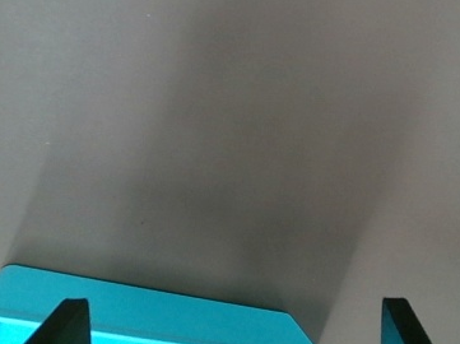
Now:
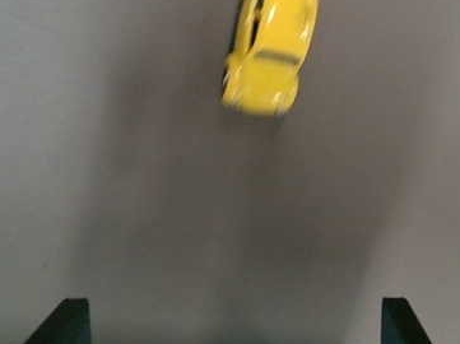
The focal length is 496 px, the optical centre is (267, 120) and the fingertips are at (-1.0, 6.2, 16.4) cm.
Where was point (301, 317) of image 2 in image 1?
[304, 281]
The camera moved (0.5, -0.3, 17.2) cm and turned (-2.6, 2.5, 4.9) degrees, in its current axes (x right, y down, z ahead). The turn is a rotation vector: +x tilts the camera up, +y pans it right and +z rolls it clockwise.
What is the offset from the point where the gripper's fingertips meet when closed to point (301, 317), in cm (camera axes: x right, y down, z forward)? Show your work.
Match in image 1: (304, 281)
Lens distortion: small
With the camera's turn undone = (304, 281) rotated by (2.6, -2.5, -4.9) degrees = (294, 253)
Shift in y = 253 - 317 = -64 px
Pixels from centre = 253 - 120 = 133 px
Depth = (focal length * move down - pixels from centre * move ahead) / shift = (496 * (-0.3) - 133 * 17.2) / (-64) = (-148.8 - 2287.6) / (-64) = -2436.4 / (-64) = 38.1 cm
Right of the camera ≈ 2.6 cm
Down from the camera ≈ 15.3 cm
Offset = (right, down, depth) - fingertips = (2.6, 15.3, 38.1) - (-1.0, 6.2, 16.4) = (3.6, 9.1, 21.7) cm
Between the fingers? no
